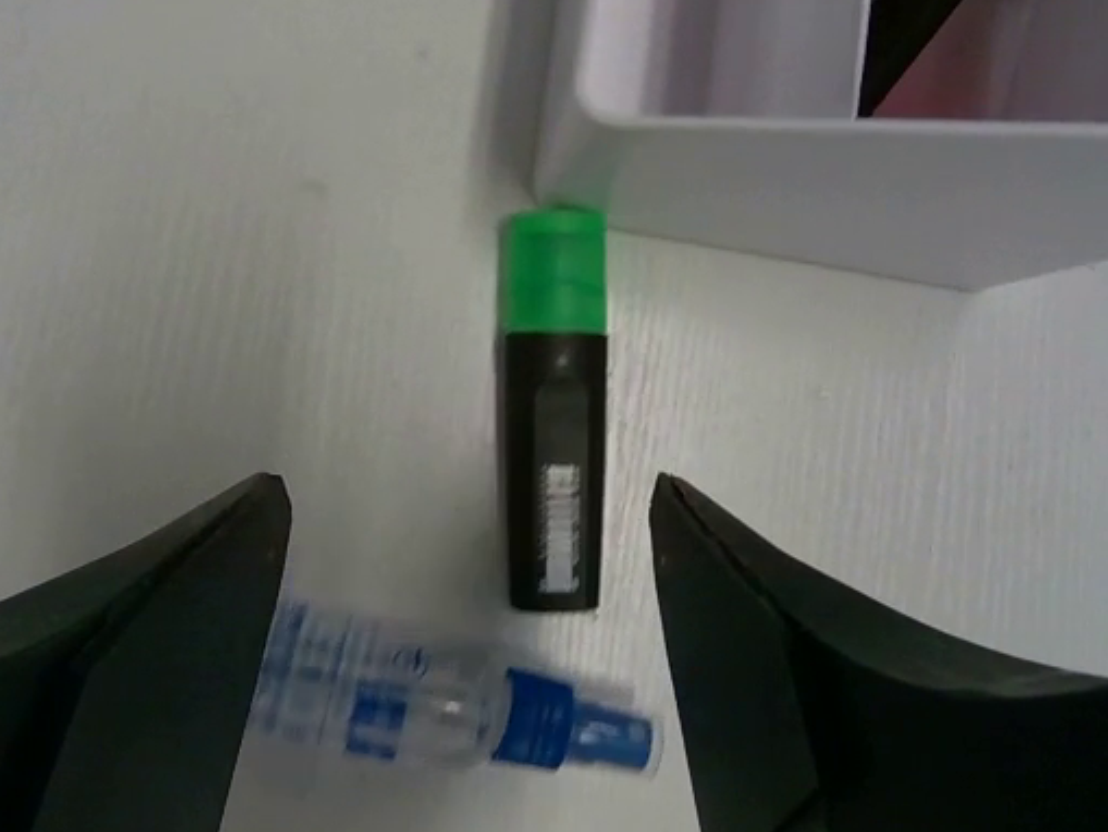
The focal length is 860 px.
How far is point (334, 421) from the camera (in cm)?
22.7
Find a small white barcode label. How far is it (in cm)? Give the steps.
Location: (558, 475)
Opposite edges: (558, 591), (562, 465)
Span in pixels = sqrt((562 - 558)^2 + (591 - 465)^2) = 126 px
Physical span: about 3.2 cm
Distance = focal length * physical span / span in pixels = 860 * 3.2 / 126 = 21.8 cm
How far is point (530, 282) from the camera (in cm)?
22.0
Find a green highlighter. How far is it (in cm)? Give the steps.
Location: (554, 321)
Opposite edges: (552, 210), (552, 610)
Span in pixels = 610 - 210 = 400 px
Physical span: about 10.3 cm
Distance = focal length * physical span / span in pixels = 860 * 10.3 / 400 = 22.1 cm
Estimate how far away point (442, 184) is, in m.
0.234
